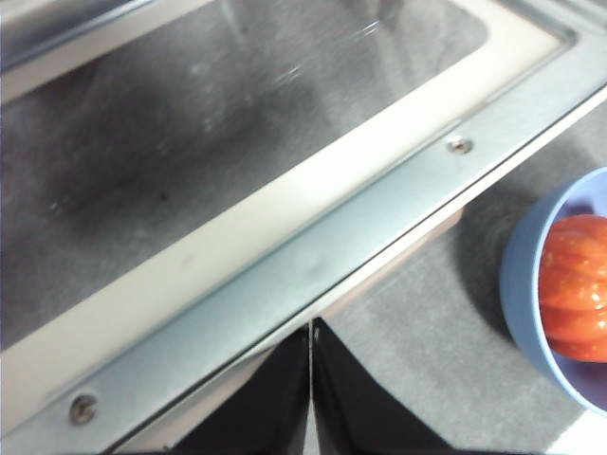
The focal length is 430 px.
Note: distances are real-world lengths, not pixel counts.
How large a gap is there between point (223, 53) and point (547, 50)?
0.516 feet

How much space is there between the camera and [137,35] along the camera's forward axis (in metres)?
0.224

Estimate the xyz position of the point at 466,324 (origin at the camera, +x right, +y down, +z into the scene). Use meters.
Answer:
(0.096, 0.060, 0.267)

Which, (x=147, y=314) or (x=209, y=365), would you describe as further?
(x=147, y=314)

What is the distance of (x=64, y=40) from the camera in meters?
0.217

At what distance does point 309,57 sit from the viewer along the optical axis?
0.248 metres

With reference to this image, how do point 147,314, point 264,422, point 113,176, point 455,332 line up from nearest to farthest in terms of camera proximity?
1. point 264,422
2. point 147,314
3. point 113,176
4. point 455,332

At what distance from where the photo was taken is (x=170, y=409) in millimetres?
110

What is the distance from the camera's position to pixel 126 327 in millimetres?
133

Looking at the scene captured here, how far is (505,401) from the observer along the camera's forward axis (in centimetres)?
27.1

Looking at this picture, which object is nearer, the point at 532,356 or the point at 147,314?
the point at 147,314

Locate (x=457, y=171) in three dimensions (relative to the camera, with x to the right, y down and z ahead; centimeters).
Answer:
(4.7, -1.8, 13.8)

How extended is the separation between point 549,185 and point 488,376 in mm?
132

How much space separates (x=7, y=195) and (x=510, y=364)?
29.6cm

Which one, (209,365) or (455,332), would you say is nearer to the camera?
(209,365)

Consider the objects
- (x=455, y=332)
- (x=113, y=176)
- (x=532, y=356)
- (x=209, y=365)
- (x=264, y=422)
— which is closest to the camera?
(x=264, y=422)

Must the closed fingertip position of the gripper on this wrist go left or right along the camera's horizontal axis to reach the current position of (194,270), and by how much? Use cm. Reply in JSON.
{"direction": "left", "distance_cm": 3.9}

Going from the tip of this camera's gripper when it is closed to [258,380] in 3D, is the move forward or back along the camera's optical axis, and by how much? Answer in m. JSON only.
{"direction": "back", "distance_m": 0.036}

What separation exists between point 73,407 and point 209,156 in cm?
14.5

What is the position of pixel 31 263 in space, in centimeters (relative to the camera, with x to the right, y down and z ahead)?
(-13.2, 1.7, 20.5)

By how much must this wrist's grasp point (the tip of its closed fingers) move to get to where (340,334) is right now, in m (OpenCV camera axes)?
(0.016, 0.031, 0.122)

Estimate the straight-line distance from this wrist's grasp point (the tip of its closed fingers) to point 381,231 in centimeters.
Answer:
3.6

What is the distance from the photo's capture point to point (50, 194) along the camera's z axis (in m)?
0.208

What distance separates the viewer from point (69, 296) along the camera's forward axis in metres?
0.208

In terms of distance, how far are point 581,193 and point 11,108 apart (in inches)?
12.36

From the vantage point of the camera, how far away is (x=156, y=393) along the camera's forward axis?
11.2 centimetres

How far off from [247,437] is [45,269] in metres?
0.179
